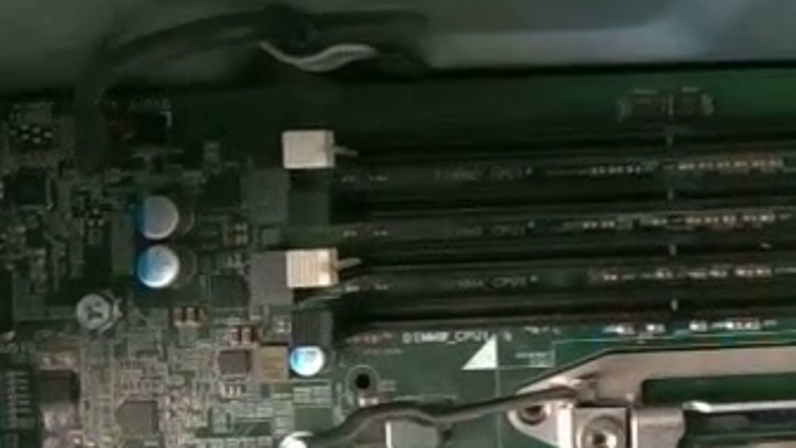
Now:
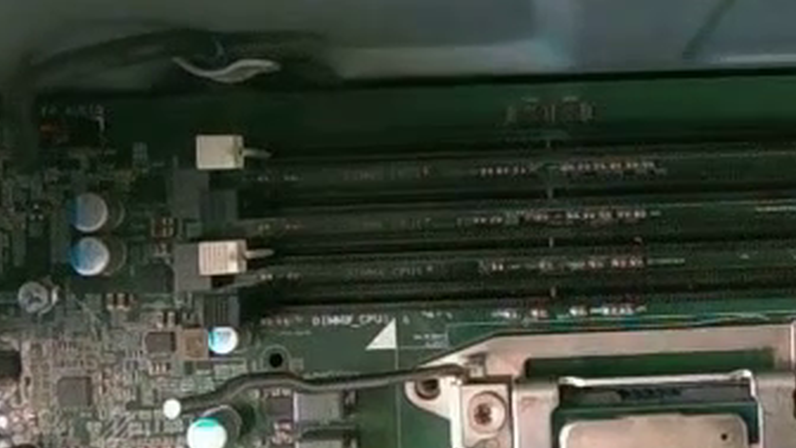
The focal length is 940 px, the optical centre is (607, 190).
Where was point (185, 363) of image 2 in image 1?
[262, 385]
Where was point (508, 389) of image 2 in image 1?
[625, 414]
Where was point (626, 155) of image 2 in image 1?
[752, 152]
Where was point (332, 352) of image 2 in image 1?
[426, 372]
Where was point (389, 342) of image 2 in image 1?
[489, 361]
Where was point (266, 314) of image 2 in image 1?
[352, 330]
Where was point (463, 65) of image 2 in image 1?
[571, 52]
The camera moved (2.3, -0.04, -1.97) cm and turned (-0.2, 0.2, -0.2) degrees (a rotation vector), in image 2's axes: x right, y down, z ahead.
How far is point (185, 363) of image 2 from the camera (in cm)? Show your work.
In image 1: (262, 385)
Lens distortion: small
Without the rotation = (262, 385) rotated by (0.2, -0.2, 0.2) degrees = (258, 381)
Parallax in x = 258 - 185 = 73 px
Pixels from centre = 258 - 607 = -349 px
Depth = (focal length * move right - pixels from centre * move ahead) / parallax = (940 * 2.3 - (-349) * (-1.97)) / 73 = (2162 - 687.53) / 73 = 1474.47 / 73 = 20.2 cm
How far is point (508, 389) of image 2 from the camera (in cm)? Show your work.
In image 1: (625, 414)
Lens distortion: small
Without the rotation = (625, 414) rotated by (0.2, -0.2, 0.2) degrees = (621, 411)
Parallax in x = 621 - 508 = 113 px
Pixels from centre = 621 - 607 = 14 px
Depth = (focal length * move right - pixels from centre * move ahead) / parallax = (940 * 2.3 - 14 * (-1.97)) / 113 = (2162 - (-27.58)) / 113 = 2189.58 / 113 = 19.4 cm
